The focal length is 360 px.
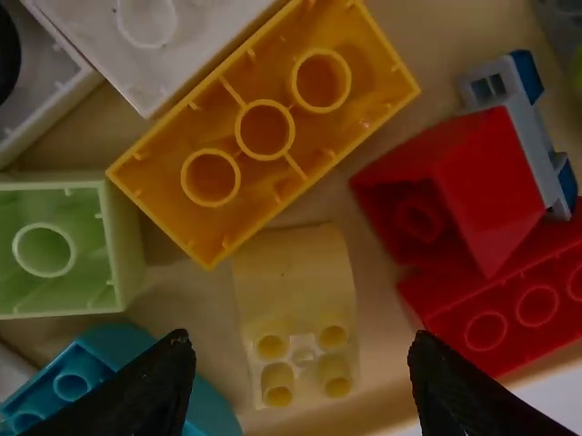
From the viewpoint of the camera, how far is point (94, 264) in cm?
8.9

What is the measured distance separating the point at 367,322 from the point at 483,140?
0.068m

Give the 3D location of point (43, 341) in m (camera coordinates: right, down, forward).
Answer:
(-0.080, 0.038, 0.110)

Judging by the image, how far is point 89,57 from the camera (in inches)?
3.15

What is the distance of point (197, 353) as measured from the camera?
0.383 feet

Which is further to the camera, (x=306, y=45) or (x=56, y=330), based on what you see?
(x=56, y=330)

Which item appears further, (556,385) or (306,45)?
(556,385)

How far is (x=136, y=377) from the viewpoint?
6.6 cm

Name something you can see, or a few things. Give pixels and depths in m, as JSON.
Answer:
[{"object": "orange block", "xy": [265, 130], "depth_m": 0.084}, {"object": "pale yellow block", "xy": [296, 310], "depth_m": 0.096}]

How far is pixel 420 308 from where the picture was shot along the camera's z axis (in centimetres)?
10.0

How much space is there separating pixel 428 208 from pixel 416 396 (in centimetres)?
4.9

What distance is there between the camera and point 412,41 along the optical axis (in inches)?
3.89

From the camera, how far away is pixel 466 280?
0.099 m

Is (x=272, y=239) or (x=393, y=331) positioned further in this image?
(x=393, y=331)

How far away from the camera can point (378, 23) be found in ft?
0.317

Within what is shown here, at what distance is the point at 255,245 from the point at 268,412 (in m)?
0.067

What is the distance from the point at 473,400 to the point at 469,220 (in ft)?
0.127

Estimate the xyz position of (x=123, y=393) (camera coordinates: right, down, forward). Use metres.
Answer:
(-0.031, 0.030, 0.061)
